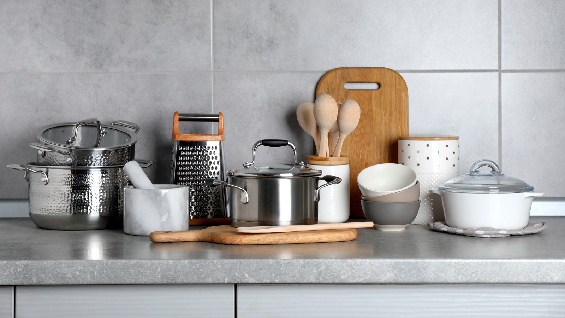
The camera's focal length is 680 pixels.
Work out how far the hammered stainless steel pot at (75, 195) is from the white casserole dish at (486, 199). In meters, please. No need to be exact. 0.9
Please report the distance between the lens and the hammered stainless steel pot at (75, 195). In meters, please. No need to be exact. 1.5
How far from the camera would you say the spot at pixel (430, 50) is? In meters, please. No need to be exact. 1.7
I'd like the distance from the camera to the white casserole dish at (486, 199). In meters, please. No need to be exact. 1.4
